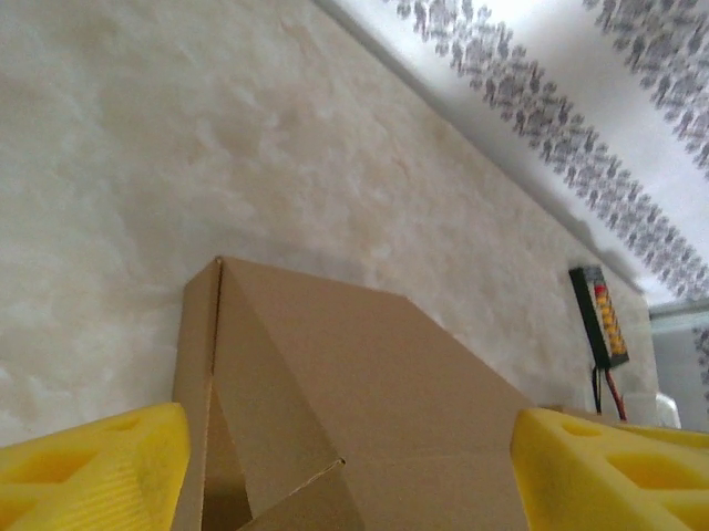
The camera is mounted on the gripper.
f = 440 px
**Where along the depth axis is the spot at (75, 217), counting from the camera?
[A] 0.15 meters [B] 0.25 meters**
B

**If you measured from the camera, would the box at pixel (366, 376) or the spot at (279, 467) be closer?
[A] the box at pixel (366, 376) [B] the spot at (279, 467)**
B

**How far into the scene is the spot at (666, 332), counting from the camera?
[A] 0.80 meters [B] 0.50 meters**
A

